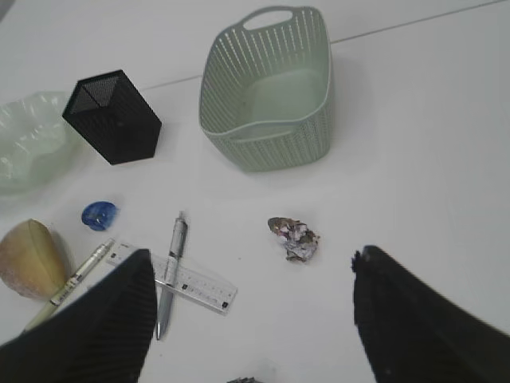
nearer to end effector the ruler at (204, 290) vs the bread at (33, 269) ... The ruler.
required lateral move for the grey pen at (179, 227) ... Left.
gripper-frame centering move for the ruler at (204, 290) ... 1.9 inches left / 8.2 inches down.
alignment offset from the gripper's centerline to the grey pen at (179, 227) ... 3.2 inches left / 6.9 inches down.
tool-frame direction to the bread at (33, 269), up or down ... Down.
